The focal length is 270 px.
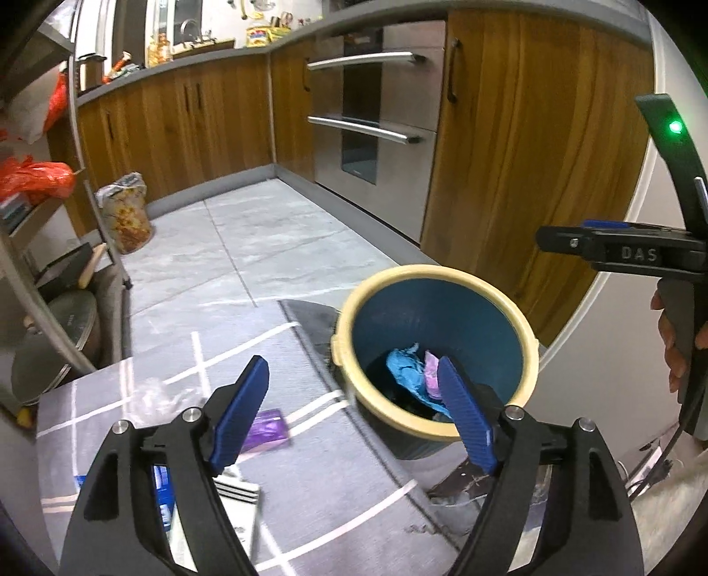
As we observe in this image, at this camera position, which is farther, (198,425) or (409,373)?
(409,373)

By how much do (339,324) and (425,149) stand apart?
49.2 centimetres

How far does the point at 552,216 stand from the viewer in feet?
1.257

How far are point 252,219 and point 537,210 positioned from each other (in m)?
1.028

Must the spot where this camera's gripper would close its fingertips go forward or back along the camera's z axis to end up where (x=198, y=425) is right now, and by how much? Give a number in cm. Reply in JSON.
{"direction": "back", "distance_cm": 6.6}

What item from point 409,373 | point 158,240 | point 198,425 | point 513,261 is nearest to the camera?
point 198,425

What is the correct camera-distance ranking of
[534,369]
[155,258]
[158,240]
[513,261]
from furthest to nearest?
[158,240] → [155,258] → [513,261] → [534,369]

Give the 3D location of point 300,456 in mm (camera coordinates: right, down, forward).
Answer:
(-50, 163, 229)

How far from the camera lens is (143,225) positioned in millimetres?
920

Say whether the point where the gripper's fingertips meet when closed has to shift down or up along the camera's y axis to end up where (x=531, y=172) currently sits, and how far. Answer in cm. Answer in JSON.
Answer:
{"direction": "up", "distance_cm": 25.0}

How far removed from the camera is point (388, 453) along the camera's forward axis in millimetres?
234

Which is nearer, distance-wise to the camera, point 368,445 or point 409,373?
point 368,445

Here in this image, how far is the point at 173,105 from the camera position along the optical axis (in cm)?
85.8

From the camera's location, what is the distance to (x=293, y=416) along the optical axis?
26.2cm

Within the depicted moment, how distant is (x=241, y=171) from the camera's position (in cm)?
131.2

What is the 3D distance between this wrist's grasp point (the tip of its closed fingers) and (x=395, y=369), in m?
0.315

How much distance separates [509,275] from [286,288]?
1.905ft

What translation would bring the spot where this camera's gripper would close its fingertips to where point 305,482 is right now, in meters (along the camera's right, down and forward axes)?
(-0.043, 0.147, 0.078)

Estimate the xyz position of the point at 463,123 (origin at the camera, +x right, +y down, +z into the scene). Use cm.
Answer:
(23.4, -34.6, 45.4)

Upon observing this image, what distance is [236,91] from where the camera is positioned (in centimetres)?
100.7

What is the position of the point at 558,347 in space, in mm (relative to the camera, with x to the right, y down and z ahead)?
(352, 97, 356)

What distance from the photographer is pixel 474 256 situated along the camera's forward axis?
585 mm

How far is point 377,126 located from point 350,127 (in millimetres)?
81

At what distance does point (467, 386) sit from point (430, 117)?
62.1 cm

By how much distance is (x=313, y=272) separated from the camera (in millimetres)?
818

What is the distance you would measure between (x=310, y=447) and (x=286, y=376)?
90 millimetres

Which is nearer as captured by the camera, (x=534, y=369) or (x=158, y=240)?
(x=534, y=369)
